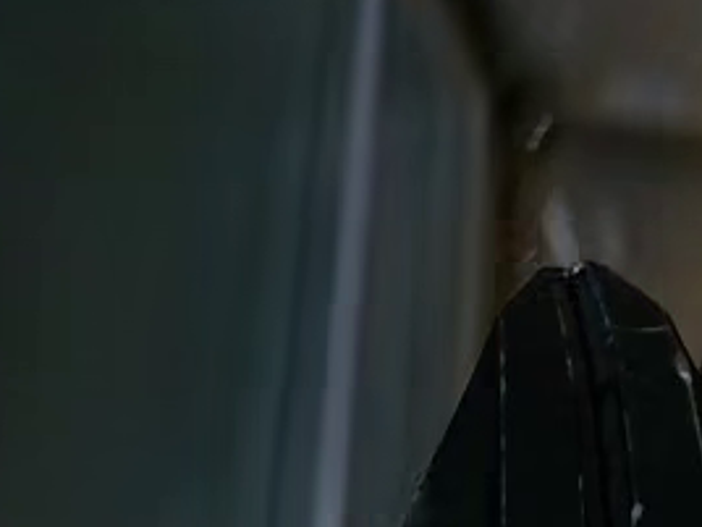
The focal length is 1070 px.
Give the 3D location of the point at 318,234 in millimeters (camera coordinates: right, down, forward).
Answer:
(-13, -13, 484)

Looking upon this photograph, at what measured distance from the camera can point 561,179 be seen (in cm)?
75.5

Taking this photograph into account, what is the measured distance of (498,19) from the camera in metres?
0.59

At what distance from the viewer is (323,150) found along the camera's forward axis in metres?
0.49

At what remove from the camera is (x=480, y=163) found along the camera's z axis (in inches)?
27.44

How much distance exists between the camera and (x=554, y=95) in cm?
69.6

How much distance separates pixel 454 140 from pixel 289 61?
0.17 metres

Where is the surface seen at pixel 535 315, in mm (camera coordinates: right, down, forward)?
(16, 4, 90)

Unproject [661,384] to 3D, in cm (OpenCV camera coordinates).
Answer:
(2.4, 0.9, 8.0)

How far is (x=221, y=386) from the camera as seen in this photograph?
1.600 ft

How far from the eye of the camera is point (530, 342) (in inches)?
3.43

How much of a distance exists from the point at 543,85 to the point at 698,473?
63.2 cm

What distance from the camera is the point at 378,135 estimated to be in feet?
1.65

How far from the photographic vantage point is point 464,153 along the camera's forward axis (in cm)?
67.8
